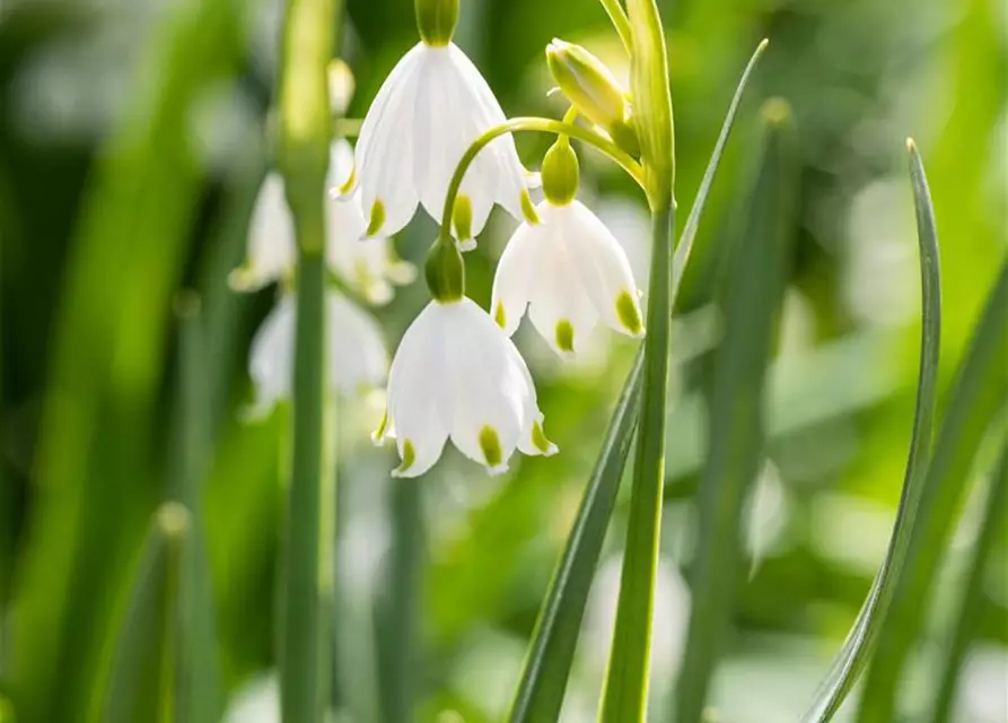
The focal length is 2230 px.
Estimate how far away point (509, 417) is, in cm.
22.0
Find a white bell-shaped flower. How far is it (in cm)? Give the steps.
Position in the image: (566, 268)
Opposite edges: (550, 150), (575, 349)
Apparent span = √((575 − 550)² + (349 − 150)²) = 201 px
True span ≈ 2.0 cm
Distance from the camera = focal length × true span / apparent span = 2230 × 2.0 / 201 = 22.2 cm
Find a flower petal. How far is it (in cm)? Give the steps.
Position in the image: (389, 149)
Opposite edges: (378, 235), (405, 54)
Apparent span = √((405 − 378)² + (235 − 54)²) = 183 px
True span ≈ 1.8 cm
Distance from the camera = focal length × true span / apparent span = 2230 × 1.8 / 183 = 21.9 cm
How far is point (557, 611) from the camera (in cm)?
23.3
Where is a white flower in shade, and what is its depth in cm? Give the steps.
Position in the image: (436, 146)
Opposite edges: (418, 44), (463, 247)
Apparent span = √((463 − 418)² + (247 − 44)²) = 208 px
True span ≈ 2.1 cm
Distance from the camera = focal length × true span / apparent span = 2230 × 2.1 / 208 = 22.5 cm
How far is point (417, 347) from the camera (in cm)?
22.2
